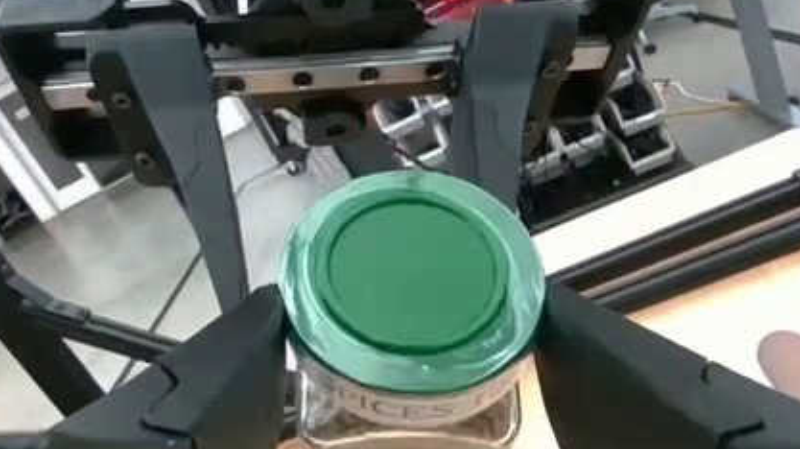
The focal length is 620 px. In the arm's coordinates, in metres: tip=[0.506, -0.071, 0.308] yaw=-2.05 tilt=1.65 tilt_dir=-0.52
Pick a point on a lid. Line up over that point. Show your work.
Lid: at (407, 281)
Going straight down, the gripper lands at: (407, 308)
Offset right in the image ≈ 0.003 m
Offset up in the image ≈ -0.008 m (measured in the arm's xy plane; from this camera angle, the point appears above the landing spot)
Image right, in the arm's axes = (cos(yaw), sin(yaw)) = (cos(-2.05), sin(-2.05)) = (-0.461, -0.887)
Image up, in the arm's axes = (-sin(yaw), cos(yaw)) = (0.887, -0.461)
Move = offset right · image right + offset up · image up = 0.003 · (-0.461, -0.887) + (-0.008) · (0.887, -0.461) = (-0.008, 0.001) m
New position = tip + move = (0.506, -0.071) + (-0.008, 0.001) = (0.498, -0.070) m
Length of the move = √((-0.008)² + 0.001²) = 0.008 m
Lined up before the move (within 0.02 m)? 0.008 < 0.02, so yes
